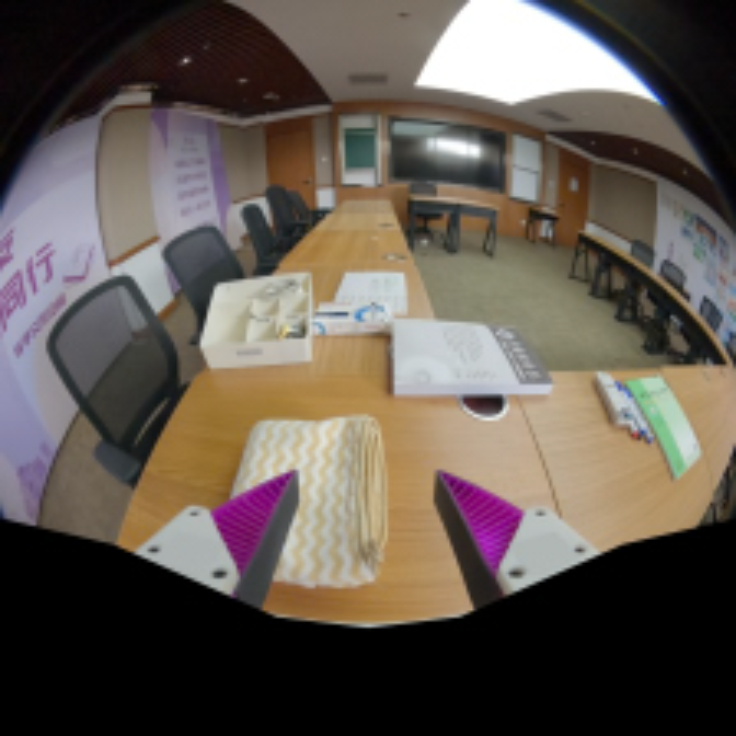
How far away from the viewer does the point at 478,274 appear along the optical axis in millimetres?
3024

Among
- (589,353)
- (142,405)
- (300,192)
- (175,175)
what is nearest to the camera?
(142,405)

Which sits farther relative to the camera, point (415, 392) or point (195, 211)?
point (195, 211)

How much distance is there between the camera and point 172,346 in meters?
0.890

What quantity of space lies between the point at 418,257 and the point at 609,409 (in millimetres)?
3390

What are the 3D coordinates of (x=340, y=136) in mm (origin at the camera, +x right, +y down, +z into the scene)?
(-515, -4190, 3932)

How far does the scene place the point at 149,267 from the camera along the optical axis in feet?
6.699

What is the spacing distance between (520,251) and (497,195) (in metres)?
1.503

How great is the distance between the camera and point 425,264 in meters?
3.229

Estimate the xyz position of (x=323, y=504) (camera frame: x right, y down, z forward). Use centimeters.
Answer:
(-4.2, 12.7, 24.4)

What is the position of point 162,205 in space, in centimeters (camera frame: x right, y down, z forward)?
(-224.3, -176.1, 210.5)

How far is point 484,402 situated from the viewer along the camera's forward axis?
430 millimetres

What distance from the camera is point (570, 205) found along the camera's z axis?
4439 mm

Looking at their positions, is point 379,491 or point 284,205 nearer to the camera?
point 379,491

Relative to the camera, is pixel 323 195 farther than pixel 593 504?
Yes

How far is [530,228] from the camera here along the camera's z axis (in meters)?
4.854

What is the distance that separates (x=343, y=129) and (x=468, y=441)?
18.534 ft

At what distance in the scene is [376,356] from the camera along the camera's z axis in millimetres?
532

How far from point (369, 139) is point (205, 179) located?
2.987 metres

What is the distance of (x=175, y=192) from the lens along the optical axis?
2.268 metres

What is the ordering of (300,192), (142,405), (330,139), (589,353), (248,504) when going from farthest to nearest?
(300,192) → (330,139) → (589,353) → (142,405) → (248,504)

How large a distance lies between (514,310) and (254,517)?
269.5 centimetres

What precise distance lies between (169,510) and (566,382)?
0.691 meters
